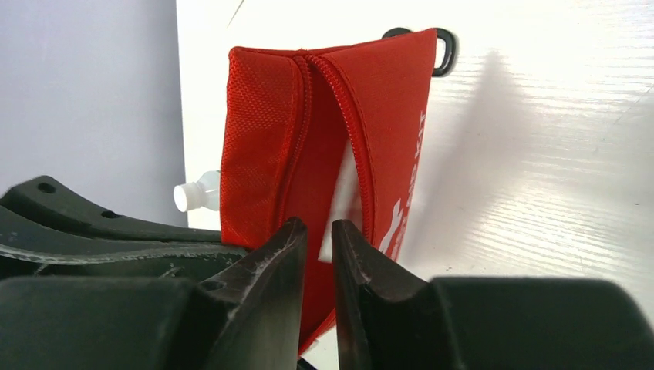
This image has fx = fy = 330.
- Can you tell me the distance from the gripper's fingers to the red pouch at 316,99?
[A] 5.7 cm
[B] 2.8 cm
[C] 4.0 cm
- A
